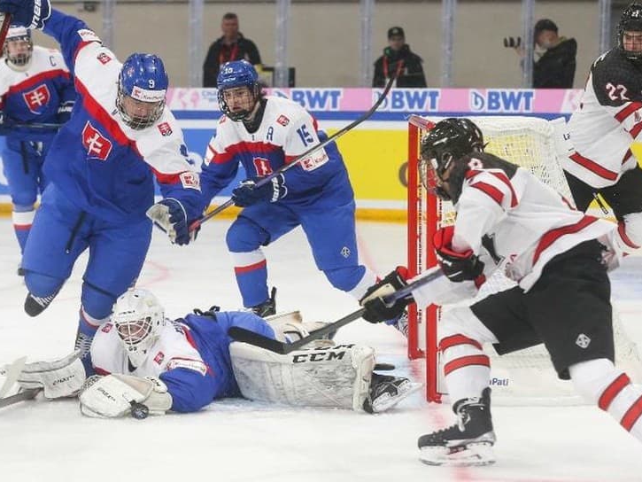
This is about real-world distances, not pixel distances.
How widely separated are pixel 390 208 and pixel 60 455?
11.1 metres

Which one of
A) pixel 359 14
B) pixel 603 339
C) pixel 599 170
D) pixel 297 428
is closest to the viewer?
pixel 603 339

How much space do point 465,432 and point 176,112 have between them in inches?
466

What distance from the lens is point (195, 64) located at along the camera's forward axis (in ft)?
62.5

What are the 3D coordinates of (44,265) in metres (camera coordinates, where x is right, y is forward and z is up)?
(-0.92, 8.91, -0.08)

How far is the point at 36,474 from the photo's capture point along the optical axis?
6.93 meters

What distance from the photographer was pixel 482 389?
22.9ft

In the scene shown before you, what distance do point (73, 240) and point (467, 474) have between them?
7.95ft

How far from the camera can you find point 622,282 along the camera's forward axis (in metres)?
13.7

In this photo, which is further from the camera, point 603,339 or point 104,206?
point 104,206

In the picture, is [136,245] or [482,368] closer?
[482,368]

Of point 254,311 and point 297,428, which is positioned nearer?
point 297,428

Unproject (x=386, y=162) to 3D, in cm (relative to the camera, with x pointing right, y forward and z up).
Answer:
(45, 1823, 53)

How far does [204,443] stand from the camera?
296 inches

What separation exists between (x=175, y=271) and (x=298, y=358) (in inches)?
241

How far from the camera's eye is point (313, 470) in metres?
7.02

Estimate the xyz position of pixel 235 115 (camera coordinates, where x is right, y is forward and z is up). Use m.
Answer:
(-0.32, 9.91, 0.46)

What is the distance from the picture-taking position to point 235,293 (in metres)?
13.0

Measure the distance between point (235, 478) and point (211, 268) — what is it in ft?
25.1

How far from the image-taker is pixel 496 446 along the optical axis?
757 centimetres

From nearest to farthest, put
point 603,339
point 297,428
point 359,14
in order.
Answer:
point 603,339, point 297,428, point 359,14

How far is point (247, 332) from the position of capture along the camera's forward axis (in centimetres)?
832

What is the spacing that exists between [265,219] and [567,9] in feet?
31.1
